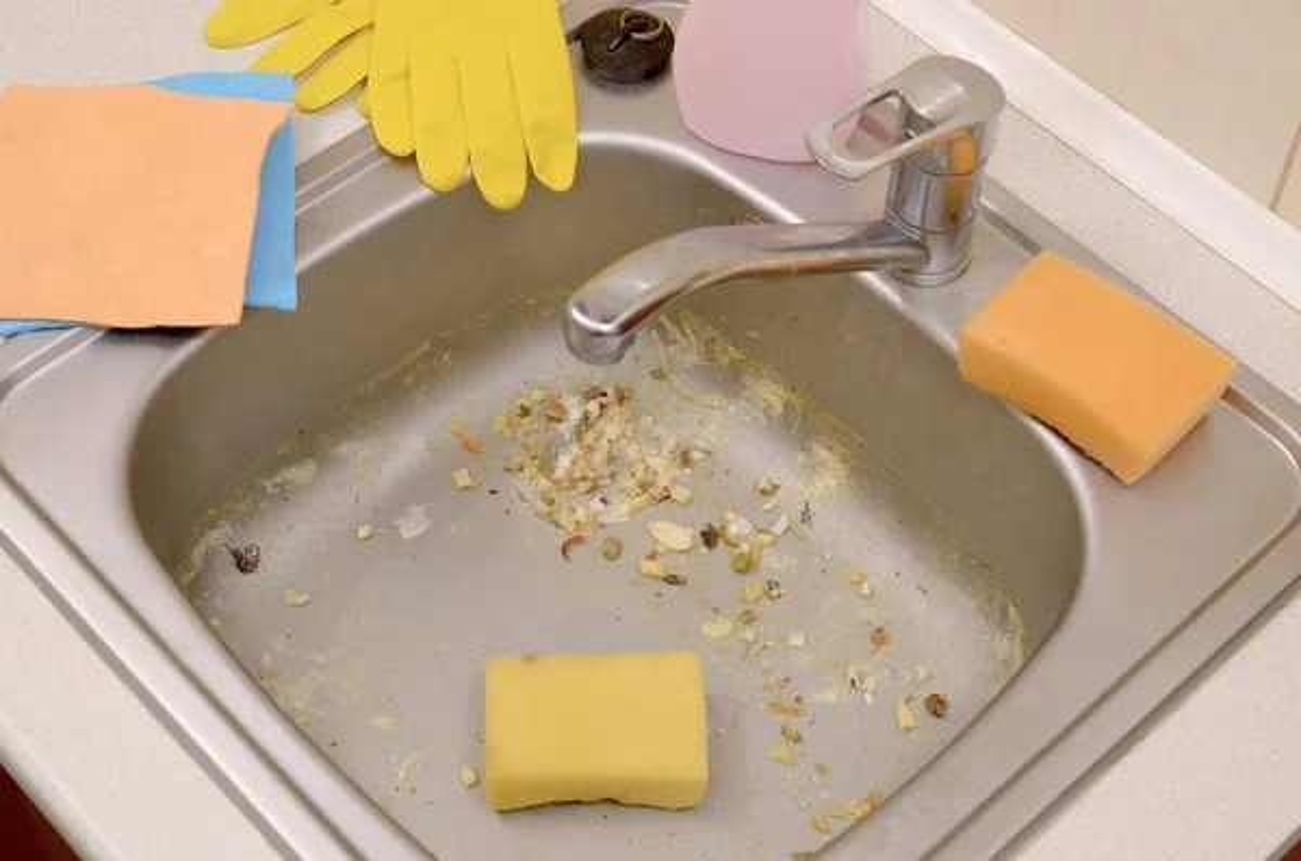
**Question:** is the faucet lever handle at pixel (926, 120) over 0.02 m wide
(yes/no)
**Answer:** Yes.

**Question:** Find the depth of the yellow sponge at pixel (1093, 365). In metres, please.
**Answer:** Roughly 0.948 m from the viewpoint.

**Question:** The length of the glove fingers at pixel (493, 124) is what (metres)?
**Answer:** Somewhere around 0.080 m.

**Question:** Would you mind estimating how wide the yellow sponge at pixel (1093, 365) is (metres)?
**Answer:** That'd be about 0.063 m.

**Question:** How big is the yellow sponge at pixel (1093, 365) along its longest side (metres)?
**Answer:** 0.102 m.

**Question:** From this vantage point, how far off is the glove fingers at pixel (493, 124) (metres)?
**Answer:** About 1.057 m from the camera.

